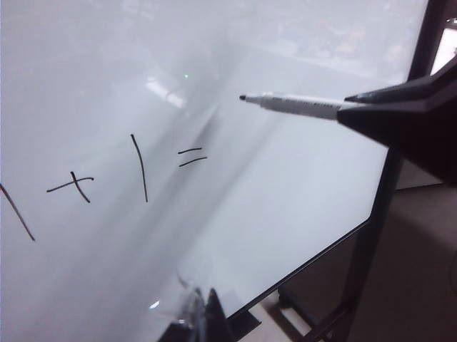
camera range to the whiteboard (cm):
27.5
